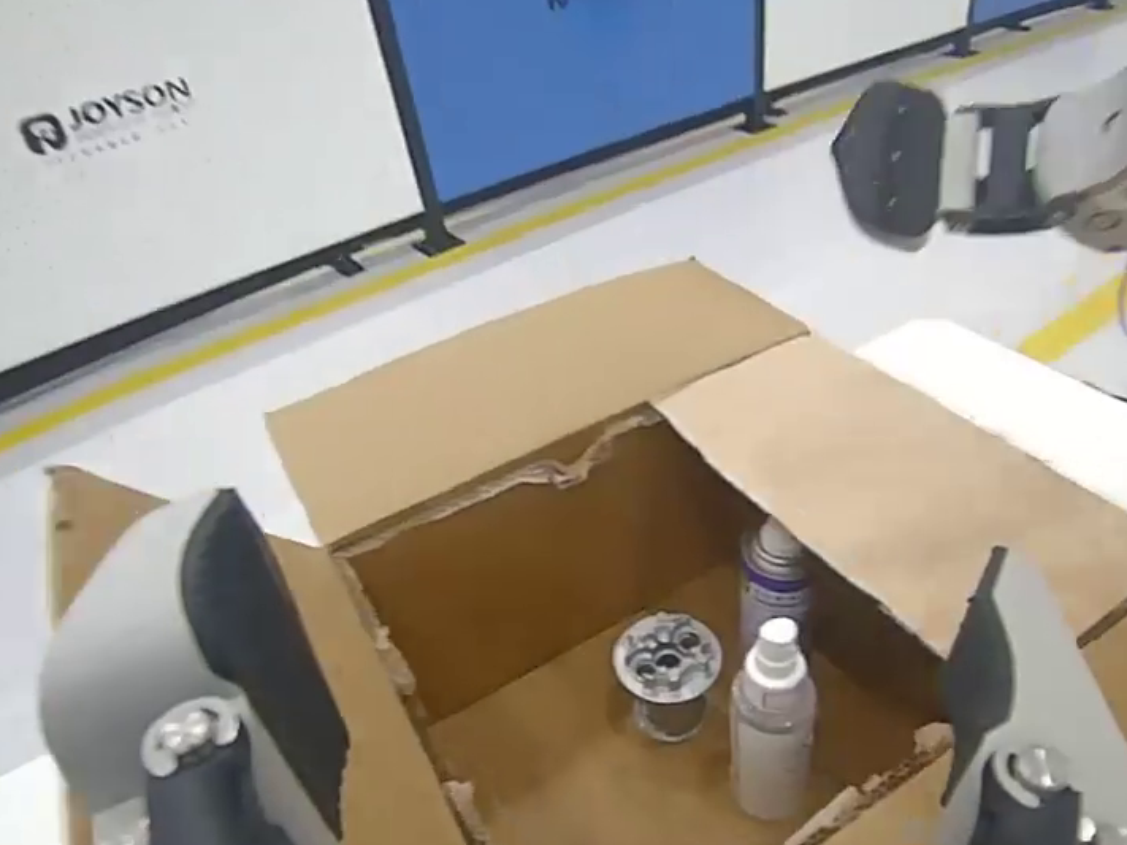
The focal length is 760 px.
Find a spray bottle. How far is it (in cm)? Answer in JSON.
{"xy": [774, 718], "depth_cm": 33.8}
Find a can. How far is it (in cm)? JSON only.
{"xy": [774, 568], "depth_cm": 39.2}
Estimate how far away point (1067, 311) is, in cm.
180.4
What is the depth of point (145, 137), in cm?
185.2
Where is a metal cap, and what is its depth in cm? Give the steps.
Pixel: (664, 668)
Edges: (648, 614), (696, 727)
Size in the image = sqrt((696 - 648)^2 + (727 - 614)^2) = 123 px
Real size: about 6.9 cm
Depth = focal length * real size / size in the image = 760 * 6.9 / 123 = 42.6 cm
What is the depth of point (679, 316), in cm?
46.9
